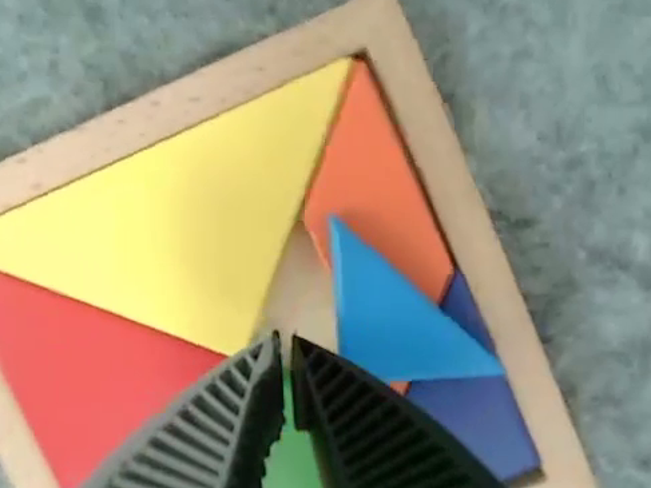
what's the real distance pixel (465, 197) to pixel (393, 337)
1.4 in
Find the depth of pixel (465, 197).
5.3 in
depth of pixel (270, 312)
5.5 in
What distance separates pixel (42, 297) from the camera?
5.3 in
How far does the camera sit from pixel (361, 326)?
5.3 in
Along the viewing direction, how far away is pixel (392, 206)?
5.3 in
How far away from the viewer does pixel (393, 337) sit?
5.3 in
